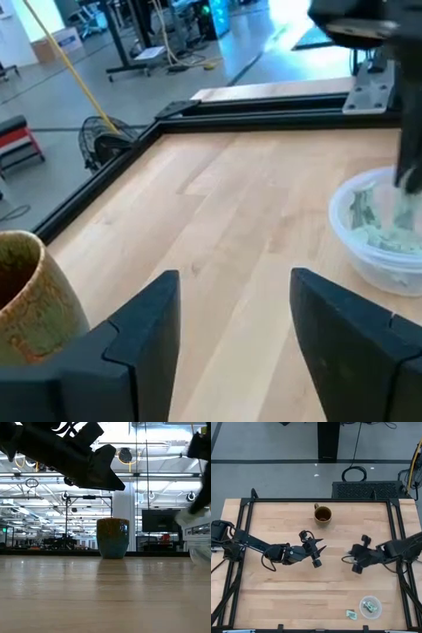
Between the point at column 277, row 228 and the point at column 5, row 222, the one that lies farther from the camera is the point at column 5, row 222.
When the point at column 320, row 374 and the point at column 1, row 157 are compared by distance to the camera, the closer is the point at column 320, row 374.
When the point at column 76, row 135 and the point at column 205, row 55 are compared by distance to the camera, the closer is the point at column 76, row 135.
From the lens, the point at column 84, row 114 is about 3.95 m away.
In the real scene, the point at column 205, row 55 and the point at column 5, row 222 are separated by 3.15 m, point to point.
